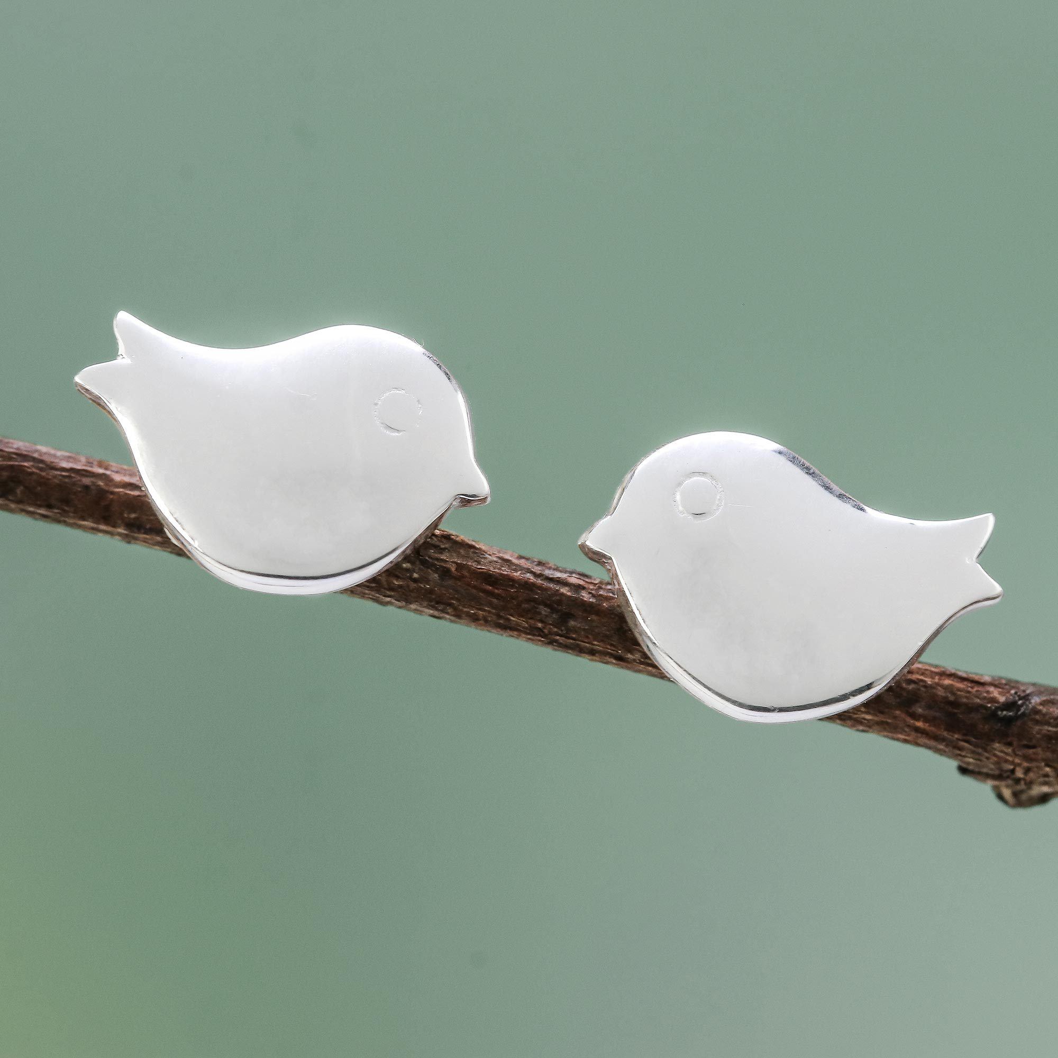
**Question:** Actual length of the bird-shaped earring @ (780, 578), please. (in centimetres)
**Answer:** 1.2

